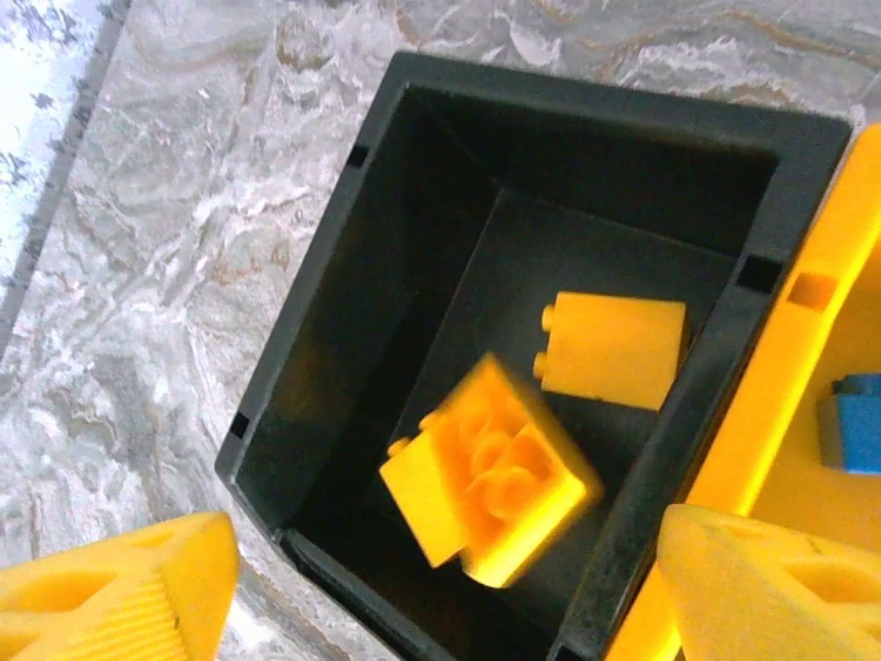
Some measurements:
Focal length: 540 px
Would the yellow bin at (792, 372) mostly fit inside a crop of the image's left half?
No
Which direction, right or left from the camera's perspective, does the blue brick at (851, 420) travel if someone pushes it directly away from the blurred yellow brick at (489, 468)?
Right
